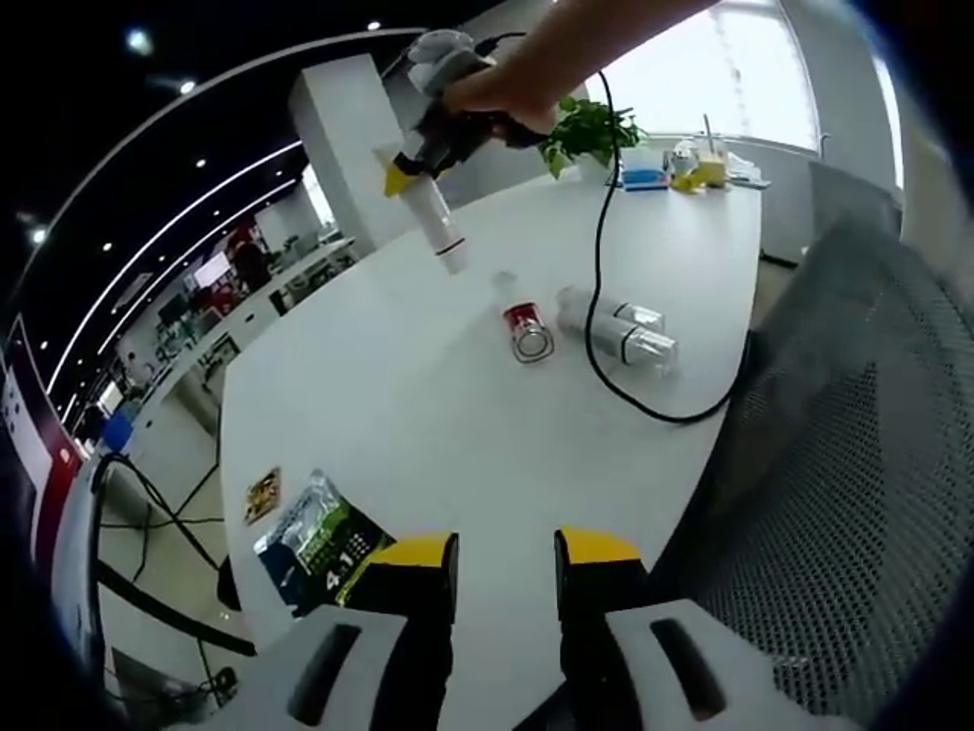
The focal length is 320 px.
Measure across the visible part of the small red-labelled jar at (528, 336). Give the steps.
True size ≈ 6.1 cm
Edge pixels: (513, 306), (540, 359)
Size in the image = √((540 − 513)² + (359 − 306)²) = 59 px
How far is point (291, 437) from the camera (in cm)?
34.2
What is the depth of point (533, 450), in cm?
23.4
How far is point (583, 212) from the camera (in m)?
0.680
